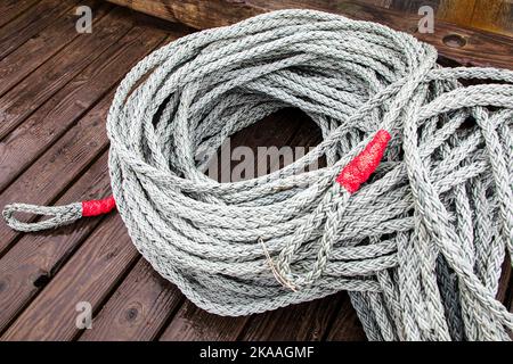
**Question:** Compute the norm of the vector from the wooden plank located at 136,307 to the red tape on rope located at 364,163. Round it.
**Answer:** 0.5 m

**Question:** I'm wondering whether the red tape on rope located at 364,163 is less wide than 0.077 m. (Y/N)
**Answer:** Y

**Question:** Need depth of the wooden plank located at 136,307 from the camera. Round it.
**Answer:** 1.7 m

